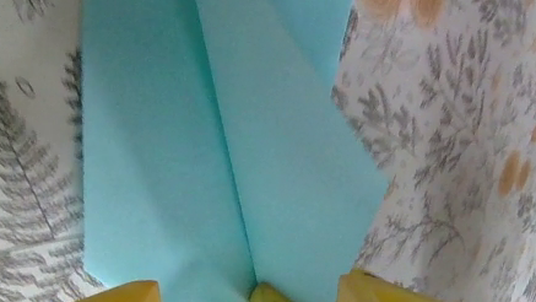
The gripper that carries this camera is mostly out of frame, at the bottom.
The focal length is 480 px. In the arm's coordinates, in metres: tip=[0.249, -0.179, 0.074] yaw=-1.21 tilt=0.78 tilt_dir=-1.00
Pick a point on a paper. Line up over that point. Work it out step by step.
Paper: at (229, 177)
Going straight down, the gripper lands at: (102, 205)
Offset right in the image: about 0.046 m
Offset up in the image: about -0.005 m (measured in the arm's xy plane; from this camera angle, the point appears above the landing spot)
Image right, in the arm's axes = (cos(yaw), sin(yaw)) = (cos(-1.21), sin(-1.21)) = (0.353, -0.936)
Image up, in the arm's axes = (-sin(yaw), cos(yaw)) = (0.936, 0.353)
Move = offset right * image right + offset up * image up = 0.046 * (0.353, -0.936) + (-0.005) * (0.936, 0.353) = (0.012, -0.045) m
Target = tip + move = (0.249, -0.179) + (0.012, -0.045) = (0.261, -0.224) m
Distance to move = sqrt(0.012^2 + (-0.045)^2) = 0.047 m
Lined up already (within 0.02 m)? 0.047 >= 0.02, so no
